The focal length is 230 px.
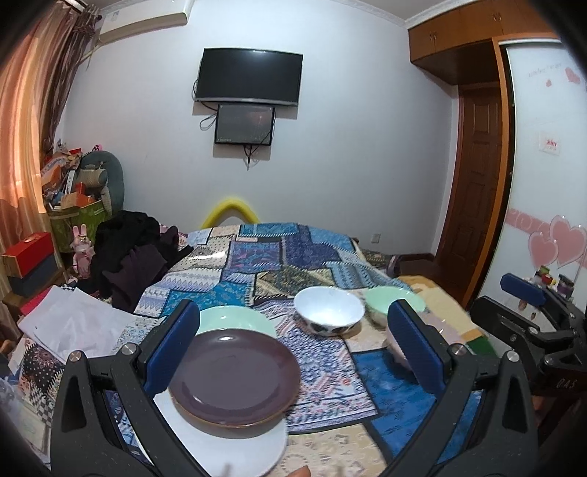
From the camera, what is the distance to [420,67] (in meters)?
1.47

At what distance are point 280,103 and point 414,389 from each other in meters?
1.63

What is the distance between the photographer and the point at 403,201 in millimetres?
1943

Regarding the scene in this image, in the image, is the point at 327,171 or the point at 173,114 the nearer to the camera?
the point at 173,114

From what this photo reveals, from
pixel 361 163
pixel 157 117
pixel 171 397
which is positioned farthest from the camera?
pixel 361 163

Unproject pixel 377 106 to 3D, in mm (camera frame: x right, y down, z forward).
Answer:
(695, -1088, 1566)

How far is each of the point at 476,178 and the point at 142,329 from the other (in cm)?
253.2

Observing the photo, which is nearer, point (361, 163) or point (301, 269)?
point (301, 269)

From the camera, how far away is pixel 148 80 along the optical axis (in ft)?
3.65

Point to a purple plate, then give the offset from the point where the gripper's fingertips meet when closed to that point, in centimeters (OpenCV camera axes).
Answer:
(235, 374), offset (-8.7, 16.9, 15.2)

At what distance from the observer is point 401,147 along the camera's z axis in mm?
1741

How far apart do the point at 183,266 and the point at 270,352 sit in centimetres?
53.9

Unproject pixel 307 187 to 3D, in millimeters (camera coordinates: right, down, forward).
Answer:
(101, -382, 1696)

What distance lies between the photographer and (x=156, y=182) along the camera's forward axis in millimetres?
1410

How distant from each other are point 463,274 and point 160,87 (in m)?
3.09

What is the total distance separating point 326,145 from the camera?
160.7 cm

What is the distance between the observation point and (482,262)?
1.05 metres

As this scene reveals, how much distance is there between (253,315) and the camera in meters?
0.45
